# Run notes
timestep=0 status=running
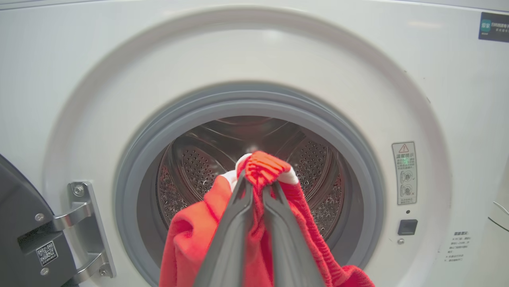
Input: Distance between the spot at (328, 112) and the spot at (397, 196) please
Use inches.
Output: about 5.1 inches
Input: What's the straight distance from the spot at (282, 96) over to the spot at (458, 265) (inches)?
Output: about 11.7 inches
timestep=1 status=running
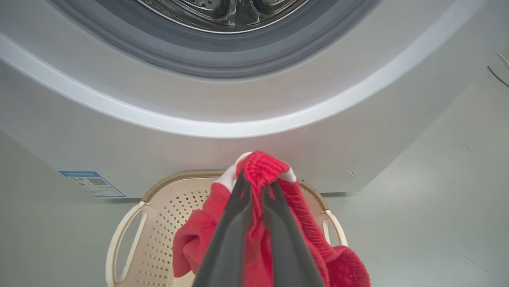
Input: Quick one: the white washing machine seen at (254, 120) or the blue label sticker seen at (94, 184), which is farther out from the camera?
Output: the blue label sticker
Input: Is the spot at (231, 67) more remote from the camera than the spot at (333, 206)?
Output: no
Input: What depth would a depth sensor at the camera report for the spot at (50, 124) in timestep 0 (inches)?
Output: about 7.0 inches
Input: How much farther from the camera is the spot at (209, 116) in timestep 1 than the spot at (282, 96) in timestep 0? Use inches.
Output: 2.6 inches
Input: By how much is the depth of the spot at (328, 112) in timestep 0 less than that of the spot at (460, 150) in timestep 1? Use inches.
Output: 13.9 inches
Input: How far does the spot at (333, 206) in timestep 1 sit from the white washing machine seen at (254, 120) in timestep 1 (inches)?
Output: about 11.0 inches
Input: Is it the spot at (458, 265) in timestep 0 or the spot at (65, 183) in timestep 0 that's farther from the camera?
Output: the spot at (458, 265) in timestep 0
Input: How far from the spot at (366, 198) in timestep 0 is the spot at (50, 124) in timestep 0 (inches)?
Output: about 13.0 inches
